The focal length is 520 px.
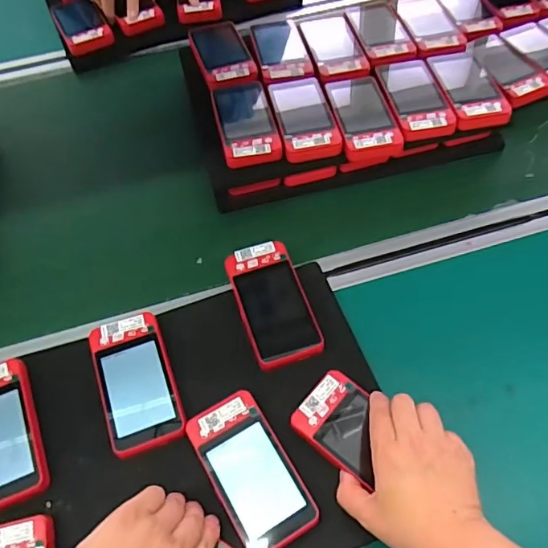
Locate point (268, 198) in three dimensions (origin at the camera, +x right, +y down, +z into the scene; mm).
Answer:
(-6, -85, 576)

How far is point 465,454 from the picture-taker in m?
0.37

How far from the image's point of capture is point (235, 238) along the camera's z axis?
56.8 centimetres

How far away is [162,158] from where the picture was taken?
73.1cm

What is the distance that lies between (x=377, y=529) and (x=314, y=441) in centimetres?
8.2

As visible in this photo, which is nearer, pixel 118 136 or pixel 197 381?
pixel 197 381

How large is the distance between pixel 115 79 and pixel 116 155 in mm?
110

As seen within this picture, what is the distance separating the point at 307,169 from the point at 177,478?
13.33 inches

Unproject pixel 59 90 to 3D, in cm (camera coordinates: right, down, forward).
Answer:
(-29.0, -24.8, 69.7)

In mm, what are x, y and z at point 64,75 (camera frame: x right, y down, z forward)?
(-285, -271, 705)

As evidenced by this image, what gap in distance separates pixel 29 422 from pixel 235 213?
290 millimetres

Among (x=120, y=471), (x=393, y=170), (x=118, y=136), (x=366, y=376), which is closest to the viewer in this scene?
(x=120, y=471)

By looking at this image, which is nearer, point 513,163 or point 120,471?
point 120,471

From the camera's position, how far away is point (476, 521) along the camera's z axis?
0.34 m

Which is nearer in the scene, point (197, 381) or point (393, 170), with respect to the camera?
point (197, 381)

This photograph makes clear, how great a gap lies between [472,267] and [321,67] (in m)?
0.29

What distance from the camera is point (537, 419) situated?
45.4cm

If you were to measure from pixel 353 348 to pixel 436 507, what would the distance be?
0.17 m

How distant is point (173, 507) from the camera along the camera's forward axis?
1.190 ft

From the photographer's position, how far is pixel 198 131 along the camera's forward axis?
61.6 centimetres

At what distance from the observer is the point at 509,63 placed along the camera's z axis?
0.63 meters

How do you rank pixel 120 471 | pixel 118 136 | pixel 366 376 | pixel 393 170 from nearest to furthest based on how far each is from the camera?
1. pixel 120 471
2. pixel 366 376
3. pixel 393 170
4. pixel 118 136

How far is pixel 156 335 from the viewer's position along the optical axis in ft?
1.54
